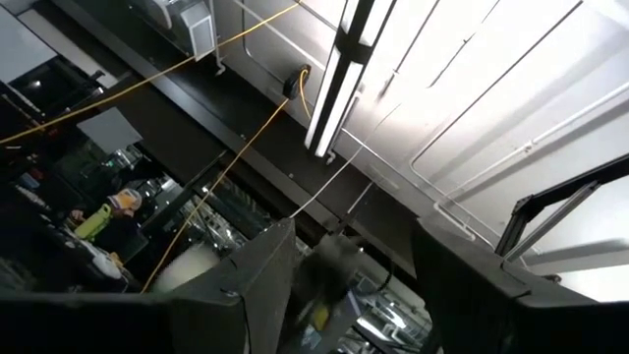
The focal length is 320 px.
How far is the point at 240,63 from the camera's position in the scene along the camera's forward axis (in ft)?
12.578

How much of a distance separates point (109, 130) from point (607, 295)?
15.780 feet

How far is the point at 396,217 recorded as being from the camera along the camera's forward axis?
387.2 centimetres

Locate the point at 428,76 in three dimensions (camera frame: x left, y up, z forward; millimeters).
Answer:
(-860, 800, 2445)

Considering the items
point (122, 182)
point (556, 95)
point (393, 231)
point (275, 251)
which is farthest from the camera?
point (393, 231)

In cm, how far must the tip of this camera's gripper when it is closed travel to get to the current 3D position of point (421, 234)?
2.6

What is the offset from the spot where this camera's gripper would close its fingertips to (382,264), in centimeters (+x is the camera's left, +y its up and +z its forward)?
(-78.3, -100.2, 375.6)

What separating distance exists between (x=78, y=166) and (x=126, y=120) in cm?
69.8

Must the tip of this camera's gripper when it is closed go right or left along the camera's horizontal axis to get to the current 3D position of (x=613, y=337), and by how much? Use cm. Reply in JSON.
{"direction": "right", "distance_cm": 2.6}

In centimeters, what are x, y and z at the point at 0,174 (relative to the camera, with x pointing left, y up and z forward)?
(183.5, 3.2, 182.7)

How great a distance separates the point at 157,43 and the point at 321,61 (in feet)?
6.778

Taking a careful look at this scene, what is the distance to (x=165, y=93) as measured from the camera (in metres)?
3.630

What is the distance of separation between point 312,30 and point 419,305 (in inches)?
128.23

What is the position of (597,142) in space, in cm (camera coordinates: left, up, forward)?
(-181.3, 24.6, 204.2)

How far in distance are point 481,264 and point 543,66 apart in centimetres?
237.3

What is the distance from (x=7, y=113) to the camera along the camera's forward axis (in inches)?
74.78

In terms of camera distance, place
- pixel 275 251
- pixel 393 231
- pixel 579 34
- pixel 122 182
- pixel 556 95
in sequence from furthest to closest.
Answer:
pixel 393 231 > pixel 122 182 > pixel 556 95 > pixel 579 34 > pixel 275 251

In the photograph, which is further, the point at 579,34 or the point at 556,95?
the point at 556,95

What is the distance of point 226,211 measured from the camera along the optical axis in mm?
3612

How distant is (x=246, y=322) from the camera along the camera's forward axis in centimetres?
6.2

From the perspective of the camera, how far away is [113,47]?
139.58 inches

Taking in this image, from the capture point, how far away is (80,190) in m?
2.184

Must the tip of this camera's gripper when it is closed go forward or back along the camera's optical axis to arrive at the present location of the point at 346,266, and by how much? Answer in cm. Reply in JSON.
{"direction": "forward", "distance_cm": 31.3}

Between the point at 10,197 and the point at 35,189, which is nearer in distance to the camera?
the point at 10,197

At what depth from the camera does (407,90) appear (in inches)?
105.14

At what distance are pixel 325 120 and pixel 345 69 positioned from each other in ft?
1.901

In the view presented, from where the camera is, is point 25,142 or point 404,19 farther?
point 404,19
